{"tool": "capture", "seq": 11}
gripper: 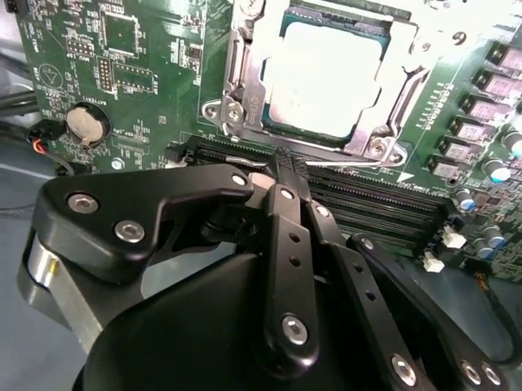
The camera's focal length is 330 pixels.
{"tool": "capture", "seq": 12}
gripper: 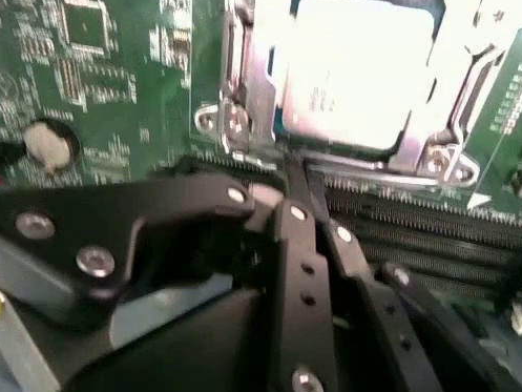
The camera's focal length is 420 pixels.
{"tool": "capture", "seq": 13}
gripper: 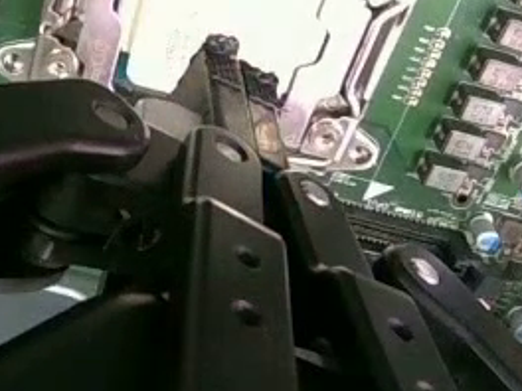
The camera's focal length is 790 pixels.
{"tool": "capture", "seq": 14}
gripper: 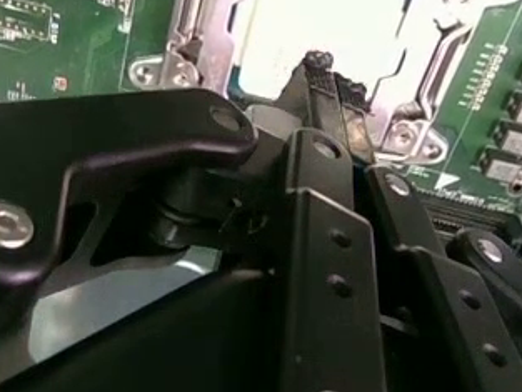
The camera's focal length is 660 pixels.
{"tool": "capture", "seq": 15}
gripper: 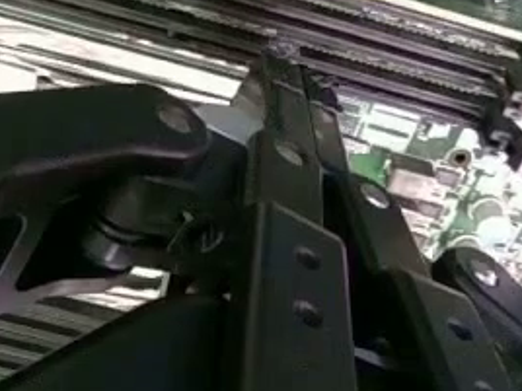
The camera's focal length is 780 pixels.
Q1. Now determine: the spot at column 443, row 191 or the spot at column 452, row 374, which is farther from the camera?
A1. The spot at column 443, row 191

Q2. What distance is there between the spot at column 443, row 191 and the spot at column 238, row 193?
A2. 9.3 cm

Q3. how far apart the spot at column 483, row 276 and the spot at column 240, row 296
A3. 5.2 cm

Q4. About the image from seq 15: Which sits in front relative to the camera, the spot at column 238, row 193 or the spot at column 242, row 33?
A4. The spot at column 238, row 193

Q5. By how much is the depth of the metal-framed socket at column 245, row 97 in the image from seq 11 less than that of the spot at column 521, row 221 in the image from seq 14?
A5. 7.4 cm

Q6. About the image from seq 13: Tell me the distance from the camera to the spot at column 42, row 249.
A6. 10.5 cm

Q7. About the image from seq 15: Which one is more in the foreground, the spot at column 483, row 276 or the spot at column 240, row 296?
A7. The spot at column 240, row 296

